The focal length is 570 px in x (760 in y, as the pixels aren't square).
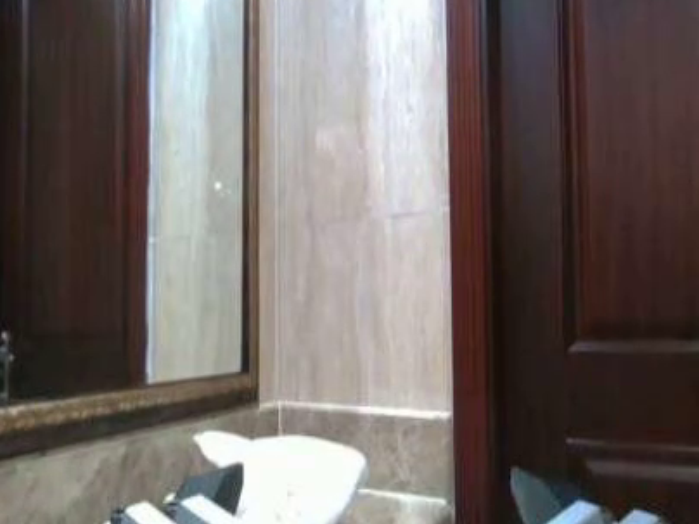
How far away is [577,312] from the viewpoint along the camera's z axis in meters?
1.091

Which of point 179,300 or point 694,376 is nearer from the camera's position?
point 694,376

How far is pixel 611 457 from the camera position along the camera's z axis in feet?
3.436

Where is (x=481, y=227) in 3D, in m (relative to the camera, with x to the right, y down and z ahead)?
(0.245, -0.048, 1.057)

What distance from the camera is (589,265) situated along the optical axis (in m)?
1.087

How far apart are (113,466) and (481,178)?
721 mm

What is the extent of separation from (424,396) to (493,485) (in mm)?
176

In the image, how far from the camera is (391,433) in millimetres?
1105

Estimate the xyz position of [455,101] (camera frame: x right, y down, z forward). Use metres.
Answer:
(0.202, -0.228, 1.088)

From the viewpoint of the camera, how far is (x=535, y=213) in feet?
3.709

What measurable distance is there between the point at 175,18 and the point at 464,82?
755 mm

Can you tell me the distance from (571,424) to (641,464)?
12.8cm

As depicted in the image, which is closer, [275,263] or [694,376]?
[694,376]

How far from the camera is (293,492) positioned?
0.775m

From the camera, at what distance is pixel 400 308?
1130 mm

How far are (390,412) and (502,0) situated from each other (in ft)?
2.205

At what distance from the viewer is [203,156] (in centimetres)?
136.4

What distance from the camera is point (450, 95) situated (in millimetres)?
1093

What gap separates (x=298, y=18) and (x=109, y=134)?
669mm

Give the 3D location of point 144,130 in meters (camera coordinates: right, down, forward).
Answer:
(-0.512, -0.245, 1.431)

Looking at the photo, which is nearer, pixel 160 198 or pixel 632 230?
pixel 632 230
